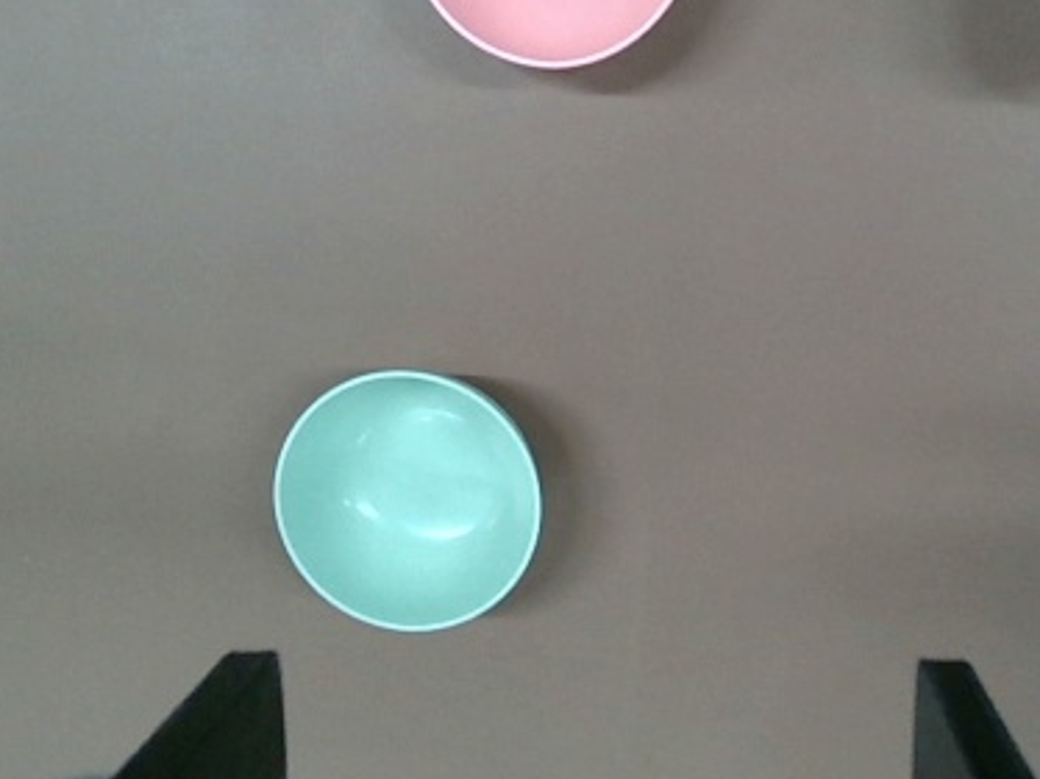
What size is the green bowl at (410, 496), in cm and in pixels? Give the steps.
True size: about 13.7 cm
Opposite edges: (276, 500), (540, 500)
Size in the image = 540 - 276 = 264 px
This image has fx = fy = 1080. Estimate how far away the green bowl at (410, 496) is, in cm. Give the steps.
Distance = focal length * true size / size in the image = 1080 * 13.7 / 264 = 56.0 cm
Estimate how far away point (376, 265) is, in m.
0.575
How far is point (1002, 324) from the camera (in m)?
0.563
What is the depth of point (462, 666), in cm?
60.5
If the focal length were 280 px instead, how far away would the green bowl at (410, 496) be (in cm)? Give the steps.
Distance = focal length * true size / size in the image = 280 * 13.7 / 264 = 14.5 cm
